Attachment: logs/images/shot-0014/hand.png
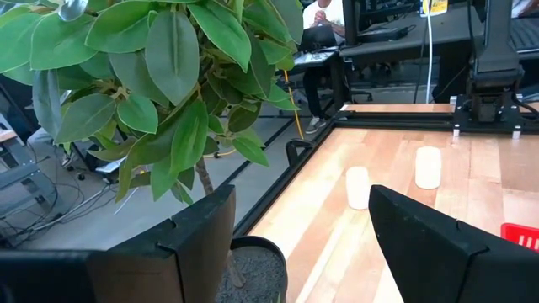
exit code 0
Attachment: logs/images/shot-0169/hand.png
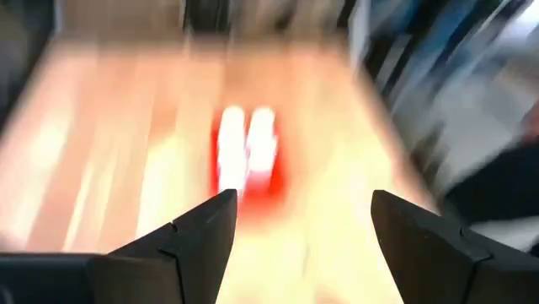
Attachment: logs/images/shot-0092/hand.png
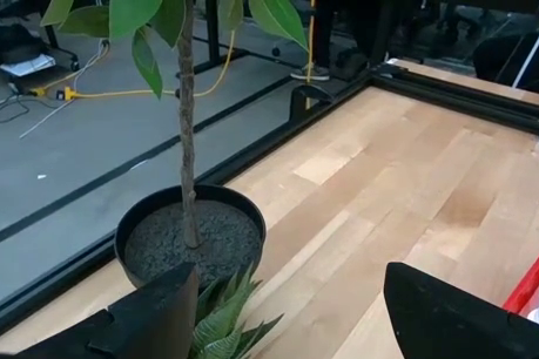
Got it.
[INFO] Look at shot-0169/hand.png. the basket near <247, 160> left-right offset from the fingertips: Left: 0.05 m
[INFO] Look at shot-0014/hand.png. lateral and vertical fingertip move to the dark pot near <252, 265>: Left: 0.03 m / down: 0.19 m
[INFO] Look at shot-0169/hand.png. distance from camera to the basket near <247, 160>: 0.45 m
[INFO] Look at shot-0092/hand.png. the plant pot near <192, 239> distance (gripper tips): 0.20 m
